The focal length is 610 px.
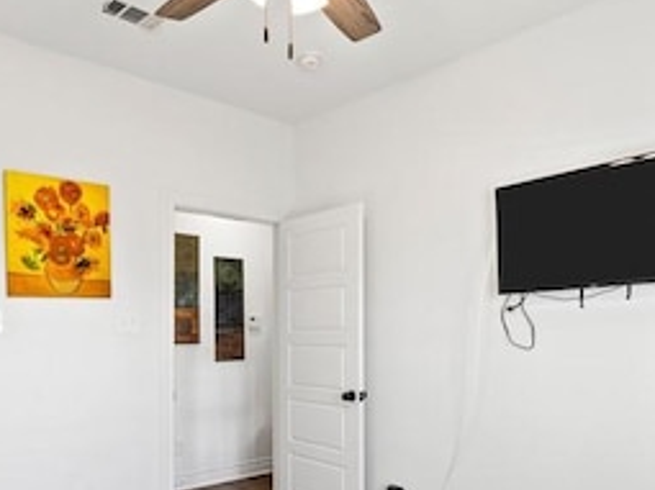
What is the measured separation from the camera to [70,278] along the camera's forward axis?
3303 mm

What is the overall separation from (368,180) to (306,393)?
143 centimetres

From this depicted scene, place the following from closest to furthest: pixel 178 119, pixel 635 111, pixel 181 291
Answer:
pixel 635 111 → pixel 178 119 → pixel 181 291

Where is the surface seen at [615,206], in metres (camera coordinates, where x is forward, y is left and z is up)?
(2.63, -1.24, 0.14)

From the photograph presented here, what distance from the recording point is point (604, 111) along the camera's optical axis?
2837 millimetres

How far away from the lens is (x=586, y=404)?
2.71 meters

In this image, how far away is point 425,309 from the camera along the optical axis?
3449mm

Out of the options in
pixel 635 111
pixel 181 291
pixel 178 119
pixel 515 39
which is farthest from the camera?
pixel 181 291

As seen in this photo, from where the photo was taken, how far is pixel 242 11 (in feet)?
9.93

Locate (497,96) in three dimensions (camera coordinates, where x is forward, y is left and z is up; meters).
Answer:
(3.27, -0.89, 0.74)

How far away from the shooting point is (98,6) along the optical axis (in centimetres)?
300

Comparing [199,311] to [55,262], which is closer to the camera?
[55,262]

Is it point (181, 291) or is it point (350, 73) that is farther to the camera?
point (181, 291)

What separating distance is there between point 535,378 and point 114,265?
237 centimetres

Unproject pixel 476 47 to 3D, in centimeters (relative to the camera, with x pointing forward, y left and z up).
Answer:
(337, -80, 101)

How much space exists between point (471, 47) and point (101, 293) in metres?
2.41

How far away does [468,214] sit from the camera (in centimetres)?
330

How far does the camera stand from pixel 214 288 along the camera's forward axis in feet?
17.9

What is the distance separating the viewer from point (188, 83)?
3823 millimetres

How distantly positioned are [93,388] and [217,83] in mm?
1932

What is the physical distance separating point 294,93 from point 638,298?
2366 millimetres

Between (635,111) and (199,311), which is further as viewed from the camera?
(199,311)

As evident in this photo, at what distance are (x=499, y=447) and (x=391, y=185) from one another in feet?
5.43
